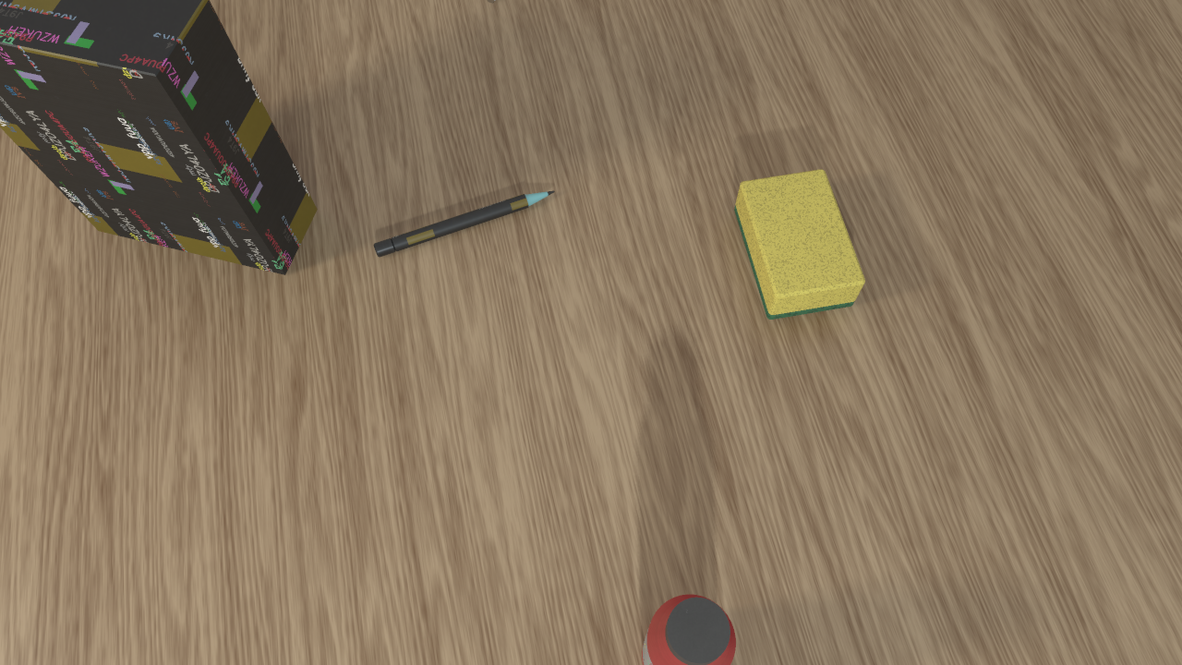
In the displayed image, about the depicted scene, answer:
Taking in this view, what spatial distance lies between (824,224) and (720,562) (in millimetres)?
244

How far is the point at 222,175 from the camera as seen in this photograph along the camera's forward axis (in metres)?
0.530

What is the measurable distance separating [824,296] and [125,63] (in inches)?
17.48

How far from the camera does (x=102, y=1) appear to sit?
476 mm

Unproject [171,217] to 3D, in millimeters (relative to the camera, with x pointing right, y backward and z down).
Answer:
(-290, -600, -79)

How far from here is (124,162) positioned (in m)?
0.546

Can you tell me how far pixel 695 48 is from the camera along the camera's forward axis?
28.74 inches

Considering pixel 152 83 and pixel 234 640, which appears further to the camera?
pixel 234 640

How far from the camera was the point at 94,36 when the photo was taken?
465 mm

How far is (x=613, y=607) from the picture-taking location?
20.82 inches

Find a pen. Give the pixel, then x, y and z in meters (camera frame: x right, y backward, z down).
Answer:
[457, 223], at (-0.099, -0.643, -0.080)

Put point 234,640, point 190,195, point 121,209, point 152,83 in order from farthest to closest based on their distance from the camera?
point 121,209 > point 190,195 > point 234,640 > point 152,83

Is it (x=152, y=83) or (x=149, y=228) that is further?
(x=149, y=228)

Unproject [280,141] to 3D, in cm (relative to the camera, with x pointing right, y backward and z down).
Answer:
(-21.0, -58.7, -12.9)

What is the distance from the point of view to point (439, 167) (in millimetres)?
678

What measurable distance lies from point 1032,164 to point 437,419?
1.612 feet

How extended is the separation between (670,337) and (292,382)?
264 millimetres

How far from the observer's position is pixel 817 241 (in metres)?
0.603
